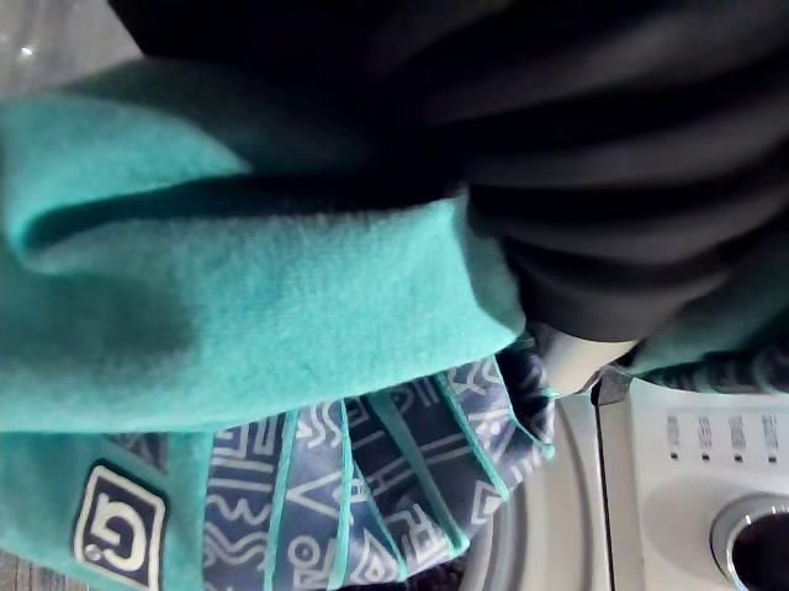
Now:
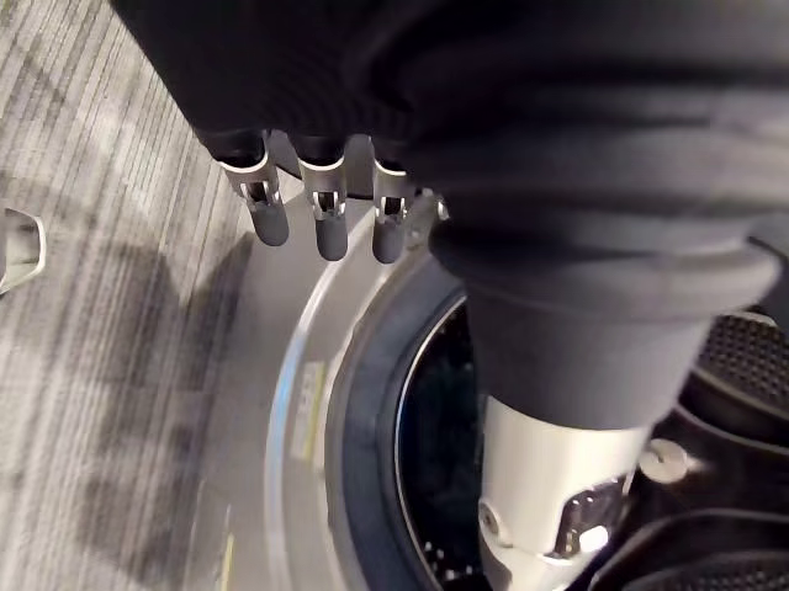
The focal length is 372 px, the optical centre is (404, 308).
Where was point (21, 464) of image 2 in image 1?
out of view
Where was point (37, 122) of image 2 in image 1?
out of view
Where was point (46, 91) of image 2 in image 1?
out of view
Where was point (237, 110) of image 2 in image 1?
moved
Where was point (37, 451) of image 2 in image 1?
out of view
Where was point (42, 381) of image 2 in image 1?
out of view
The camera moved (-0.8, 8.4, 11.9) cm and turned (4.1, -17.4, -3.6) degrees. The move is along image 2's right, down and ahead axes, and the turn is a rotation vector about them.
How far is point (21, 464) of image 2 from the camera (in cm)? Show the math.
Match in image 1: out of view, so can't triangulate
Depth ~ 37.9 cm
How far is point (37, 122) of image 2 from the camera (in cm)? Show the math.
Match in image 1: out of view, so can't triangulate
Depth ~ 41.3 cm
